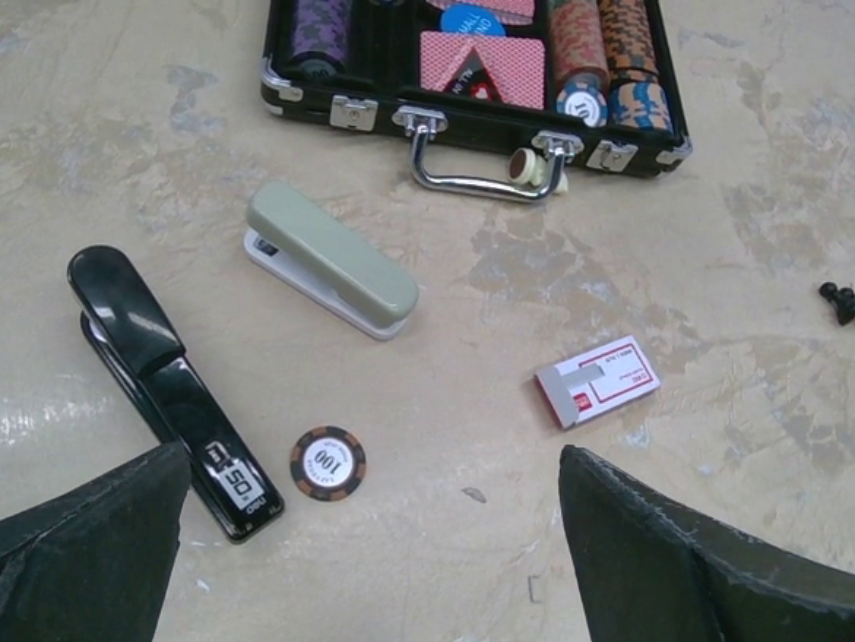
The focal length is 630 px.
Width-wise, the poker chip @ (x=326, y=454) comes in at 1.6 inches.
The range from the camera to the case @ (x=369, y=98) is 15.4 inches.
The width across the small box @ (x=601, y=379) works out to 1.5 inches.
